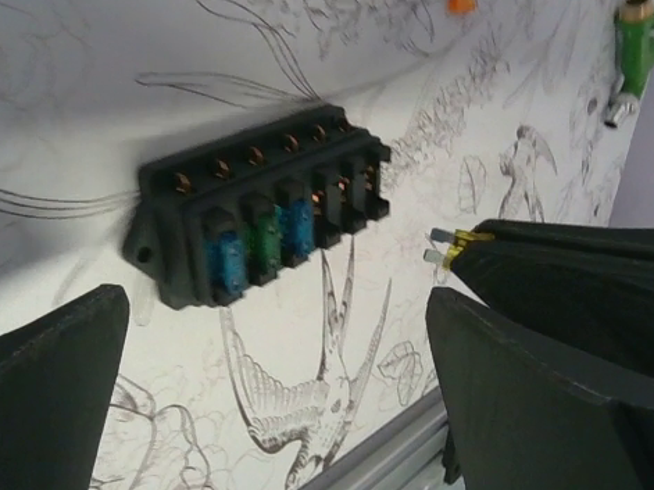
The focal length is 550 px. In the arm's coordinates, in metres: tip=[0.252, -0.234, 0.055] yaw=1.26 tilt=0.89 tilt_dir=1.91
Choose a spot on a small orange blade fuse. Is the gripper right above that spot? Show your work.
Small orange blade fuse: pixel (461, 0)
Spot straight below the gripper: (205, 268)
Error right in the image ≈ 0.181 m
Error up in the image ≈ 0.078 m
Image right, in the arm's axes = (cos(yaw), sin(yaw)) = (cos(1.26), sin(1.26)) = (0.306, 0.952)
Image up, in the arm's axes = (-sin(yaw), cos(yaw)) = (-0.952, 0.306)
Move = error right × image right + error up × image up = 0.181 × (0.306, 0.952) + 0.078 × (-0.952, 0.306) = (-0.019, 0.196) m
Target = tip + move = (0.252, -0.234) + (-0.019, 0.196) = (0.233, -0.038) m
Distance to move = √((-0.019)² + 0.196²) = 0.197 m
Lined up (within 0.02 m)? 0.197 ≥ 0.02, so no
